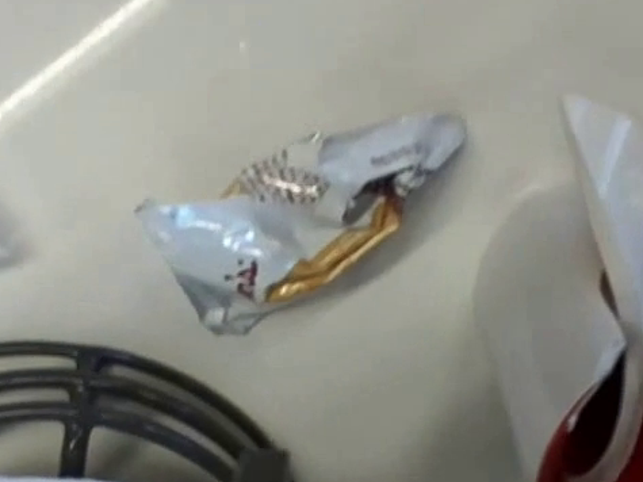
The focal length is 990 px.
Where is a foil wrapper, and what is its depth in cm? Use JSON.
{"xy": [259, 245], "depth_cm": 26.6}
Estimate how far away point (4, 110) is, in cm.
27.7
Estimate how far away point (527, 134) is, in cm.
29.8
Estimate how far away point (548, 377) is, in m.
0.254
